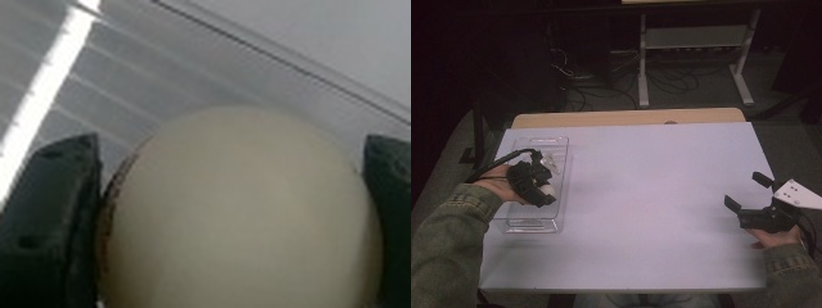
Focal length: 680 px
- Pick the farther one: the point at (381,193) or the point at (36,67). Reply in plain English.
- The point at (36,67), I'd say.
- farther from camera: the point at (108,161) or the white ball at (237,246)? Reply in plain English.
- The point at (108,161) is further away.
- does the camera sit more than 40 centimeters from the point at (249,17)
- no
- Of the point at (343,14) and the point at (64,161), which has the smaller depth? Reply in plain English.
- Going with the point at (64,161).
